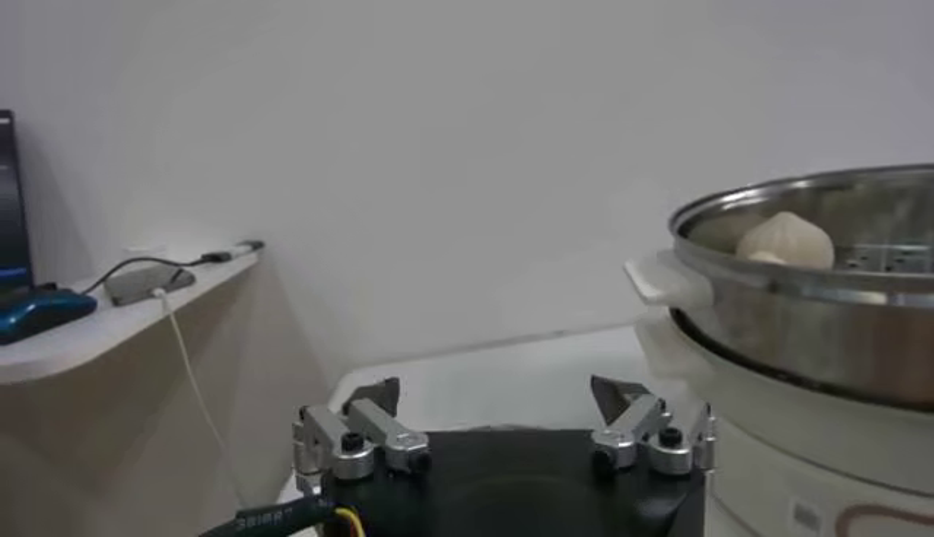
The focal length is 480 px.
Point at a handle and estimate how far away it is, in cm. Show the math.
Pixel: (669, 283)
Edge pixels: (631, 279), (708, 279)
Size in pixels = 708 - 631 = 77 px
Physical size ~ 5.5 cm
Depth = focal length * physical size / size in pixels = 480 * 5.5 / 77 = 34.3 cm
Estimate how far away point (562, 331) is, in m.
0.733
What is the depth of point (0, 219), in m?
0.671
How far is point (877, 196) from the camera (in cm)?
42.9
